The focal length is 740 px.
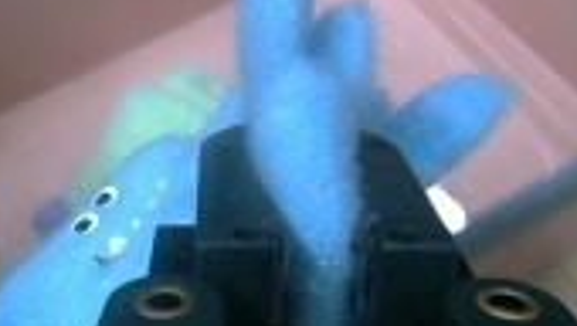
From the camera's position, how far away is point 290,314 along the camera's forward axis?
0.084 meters

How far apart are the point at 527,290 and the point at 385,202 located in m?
0.018

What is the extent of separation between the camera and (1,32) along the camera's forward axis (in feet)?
0.937

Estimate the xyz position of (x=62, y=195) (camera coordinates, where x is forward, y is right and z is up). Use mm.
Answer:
(290, -91, -13)

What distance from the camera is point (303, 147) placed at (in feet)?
0.289

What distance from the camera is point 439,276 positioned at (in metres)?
0.078

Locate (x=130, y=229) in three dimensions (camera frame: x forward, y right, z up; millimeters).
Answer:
(114, -25, -10)

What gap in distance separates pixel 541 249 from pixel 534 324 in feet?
0.553

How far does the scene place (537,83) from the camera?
302mm

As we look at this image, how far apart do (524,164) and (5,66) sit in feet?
0.687

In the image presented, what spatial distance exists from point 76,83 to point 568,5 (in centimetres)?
20.1

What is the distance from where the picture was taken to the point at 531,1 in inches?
11.62

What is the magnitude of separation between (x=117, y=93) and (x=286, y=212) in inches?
9.64

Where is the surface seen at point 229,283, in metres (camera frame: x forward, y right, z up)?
(0.077, -0.006, -0.013)

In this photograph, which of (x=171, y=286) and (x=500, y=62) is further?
(x=500, y=62)

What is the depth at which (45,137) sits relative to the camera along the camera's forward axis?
12.06 inches

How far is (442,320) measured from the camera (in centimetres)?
7.3

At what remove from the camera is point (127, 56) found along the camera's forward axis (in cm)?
32.6

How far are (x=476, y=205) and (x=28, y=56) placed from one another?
0.188 metres

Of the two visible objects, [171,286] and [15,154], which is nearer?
[171,286]
